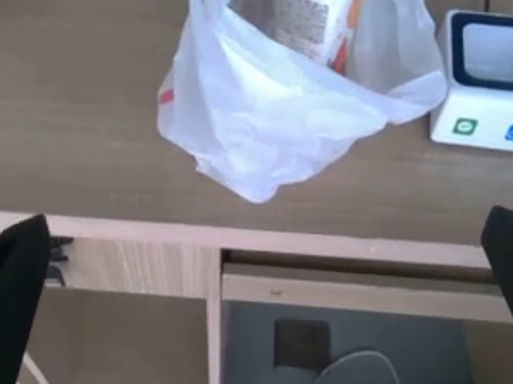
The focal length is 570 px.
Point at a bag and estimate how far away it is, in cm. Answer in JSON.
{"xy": [267, 116], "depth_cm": 35.1}
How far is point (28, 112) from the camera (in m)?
0.507
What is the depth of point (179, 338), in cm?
100.1
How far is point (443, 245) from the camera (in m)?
0.431
